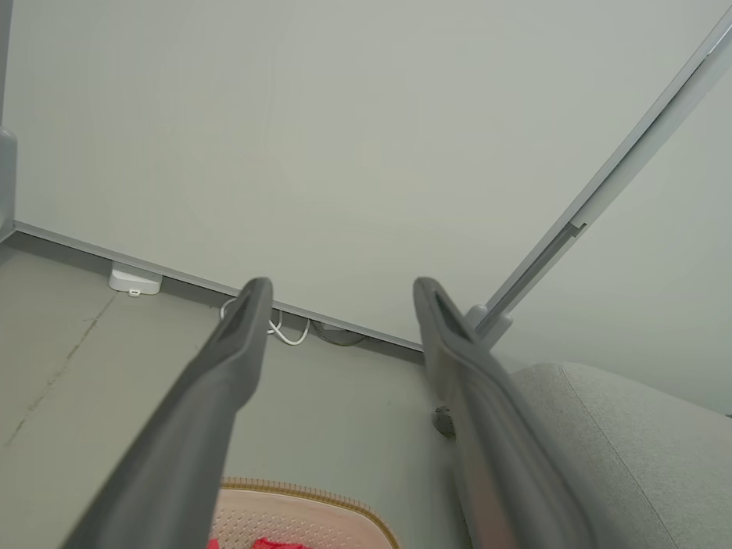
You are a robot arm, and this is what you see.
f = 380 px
- what depth is point (x=366, y=44) at
Roughly is fine.
- ~55 centimeters
- Guess how far point (x=432, y=438) is from the lens. Roughly is fine.
- ~83 centimeters
- Tell me the distance between the camera and point (x=650, y=443). Roughly is fine.
- ~50 centimeters
- Camera distance of point (x=94, y=358)? Roughly is fine.
- ~61 centimeters
- Depth of point (x=102, y=294) from the viewer? Roughly is fine.
- ~71 centimeters
- What depth would a depth sensor at the camera report for point (x=324, y=152)? Roughly is fine.
- ~64 centimeters
